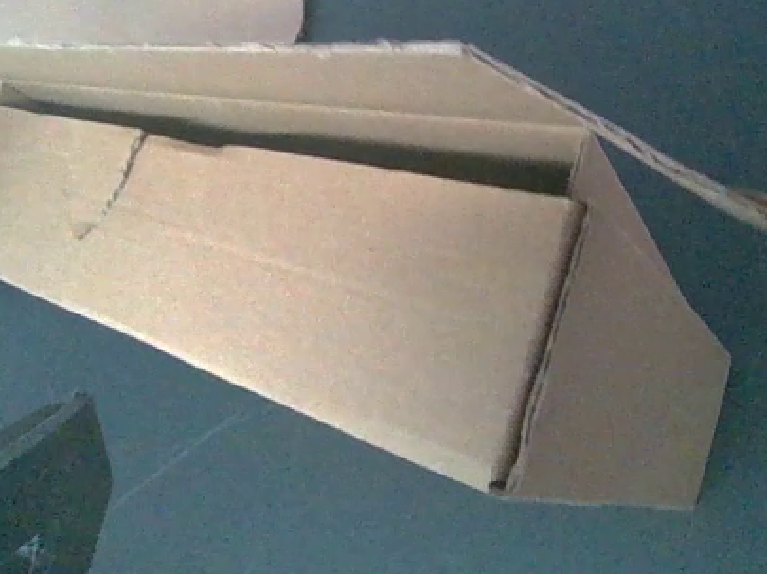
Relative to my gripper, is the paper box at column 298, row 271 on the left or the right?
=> Left.
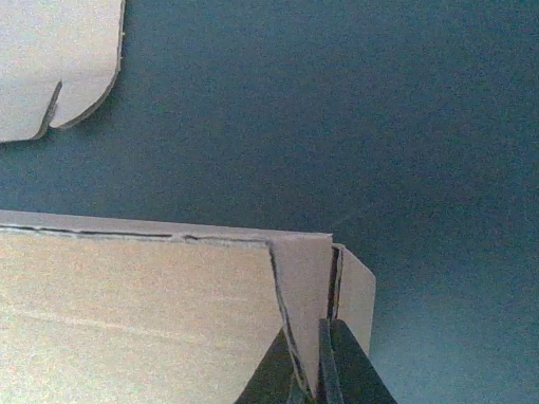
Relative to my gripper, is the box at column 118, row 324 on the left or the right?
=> Left.
